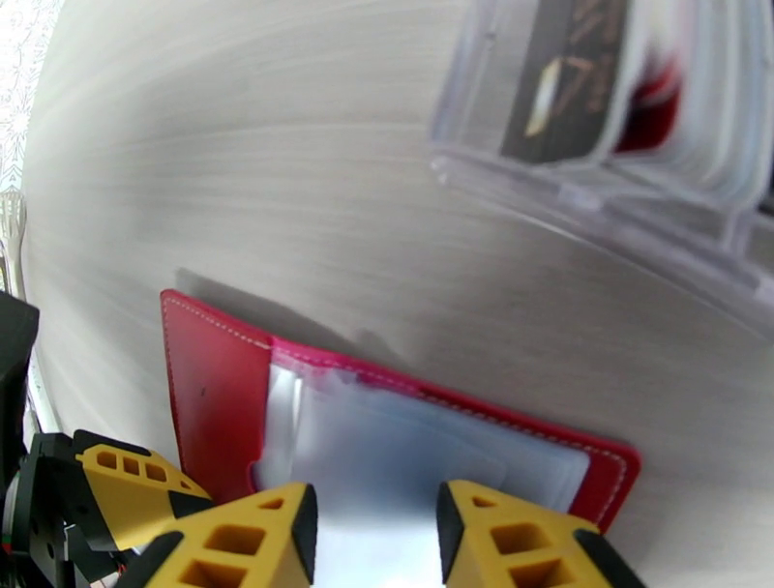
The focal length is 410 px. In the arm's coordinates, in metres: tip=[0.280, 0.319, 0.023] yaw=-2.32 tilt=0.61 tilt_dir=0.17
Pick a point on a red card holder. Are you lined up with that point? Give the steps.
Red card holder: at (219, 356)
Spot straight below the gripper: (404, 490)
Gap right in the picture ~ -0.064 m
Gap up in the picture ~ 0.028 m
Picture right, in the arm's axes = (cos(yaw), sin(yaw)) = (cos(-2.32), sin(-2.32)) = (-0.681, -0.732)
Picture up, in the arm's axes = (-sin(yaw), cos(yaw)) = (0.732, -0.681)
Move = gap right * picture right + gap up * picture up = -0.064 * (-0.681, -0.732) + 0.028 * (0.732, -0.681) = (0.064, 0.028) m
Goal = tip + move = (0.280, 0.319) + (0.064, 0.028) = (0.344, 0.347) m
Length of the move = sqrt(0.064**2 + 0.028**2) = 0.070 m
Lined up (within 0.02 m)? 0.070 >= 0.02, so no
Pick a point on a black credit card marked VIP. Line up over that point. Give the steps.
Black credit card marked VIP: at (557, 123)
Spot straight below the gripper: (404, 490)
Gap right in the picture ~ 0.034 m
Gap up in the picture ~ 0.087 m
Picture right, in the arm's axes = (cos(yaw), sin(yaw)) = (cos(-2.32), sin(-2.32)) = (-0.681, -0.732)
Picture up, in the arm's axes = (-sin(yaw), cos(yaw)) = (0.732, -0.681)
Move = gap right * picture right + gap up * picture up = 0.034 * (-0.681, -0.732) + 0.087 * (0.732, -0.681) = (0.041, -0.084) m
Goal = tip + move = (0.280, 0.319) + (0.041, -0.084) = (0.321, 0.235) m
Length of the move = sqrt(0.041**2 + (-0.084)**2) = 0.093 m
Lined up before moving (within 0.02 m)? 0.093 >= 0.02, so no
